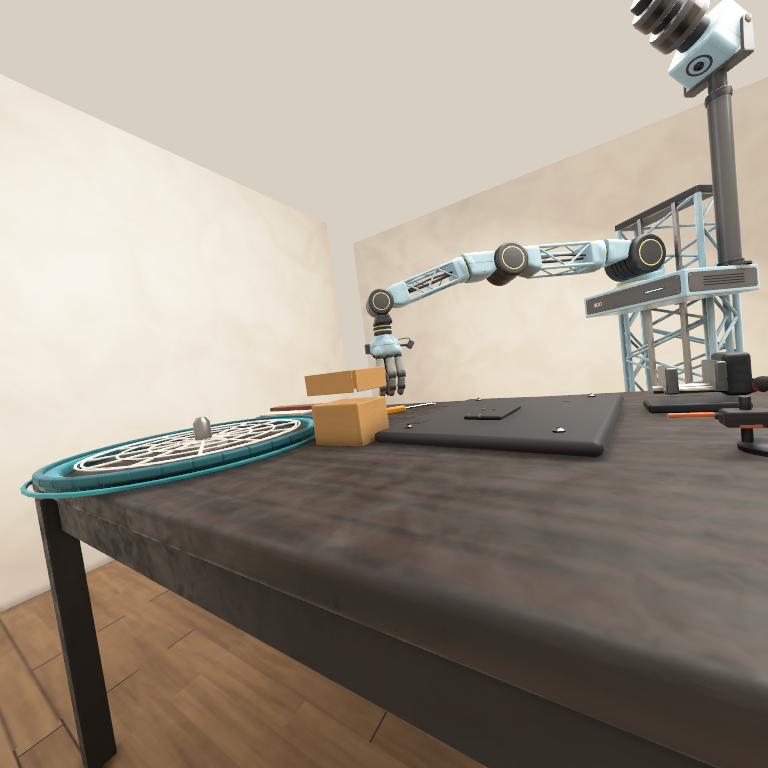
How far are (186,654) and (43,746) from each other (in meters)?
0.341

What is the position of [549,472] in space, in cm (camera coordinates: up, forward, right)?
(-10.9, 39.5, 20.4)

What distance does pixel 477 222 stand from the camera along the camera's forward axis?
130.70 inches

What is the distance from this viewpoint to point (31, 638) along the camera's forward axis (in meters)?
1.280

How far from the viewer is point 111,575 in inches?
65.84

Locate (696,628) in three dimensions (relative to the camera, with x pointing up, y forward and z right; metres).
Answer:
(-0.125, 0.165, 0.160)

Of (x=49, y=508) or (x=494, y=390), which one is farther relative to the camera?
(x=494, y=390)

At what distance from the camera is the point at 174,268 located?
2233 millimetres

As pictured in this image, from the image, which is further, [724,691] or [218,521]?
[218,521]

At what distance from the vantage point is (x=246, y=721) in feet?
2.822

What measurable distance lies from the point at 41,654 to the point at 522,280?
151.88 inches

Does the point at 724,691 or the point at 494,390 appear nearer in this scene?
the point at 724,691

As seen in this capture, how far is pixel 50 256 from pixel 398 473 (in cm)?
233.9

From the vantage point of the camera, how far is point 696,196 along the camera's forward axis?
1.048m

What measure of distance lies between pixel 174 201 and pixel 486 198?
9.081ft

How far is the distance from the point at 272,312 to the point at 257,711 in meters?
2.634

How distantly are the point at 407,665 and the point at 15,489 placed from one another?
222.9cm

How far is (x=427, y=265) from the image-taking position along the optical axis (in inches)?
144.03

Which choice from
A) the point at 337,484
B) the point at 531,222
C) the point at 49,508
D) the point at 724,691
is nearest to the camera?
the point at 724,691

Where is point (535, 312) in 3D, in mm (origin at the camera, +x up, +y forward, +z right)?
(697, 3124, 1476)

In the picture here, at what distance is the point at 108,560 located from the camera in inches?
71.38

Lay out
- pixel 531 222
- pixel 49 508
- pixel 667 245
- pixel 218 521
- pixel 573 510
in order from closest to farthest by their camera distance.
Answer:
pixel 573 510 < pixel 218 521 < pixel 49 508 < pixel 667 245 < pixel 531 222

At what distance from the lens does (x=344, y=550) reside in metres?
0.278
